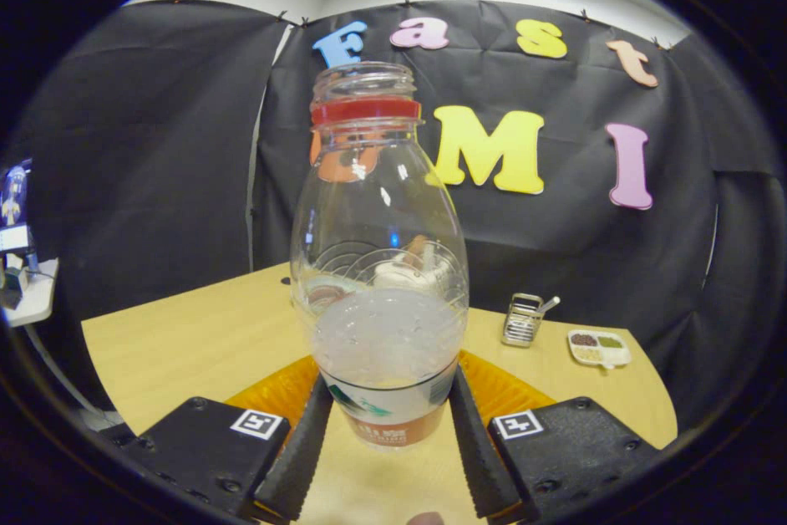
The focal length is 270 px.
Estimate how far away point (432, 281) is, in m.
0.09
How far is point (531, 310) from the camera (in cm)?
52.3
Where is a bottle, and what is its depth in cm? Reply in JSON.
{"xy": [377, 244], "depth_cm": 8.0}
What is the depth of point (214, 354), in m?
0.37
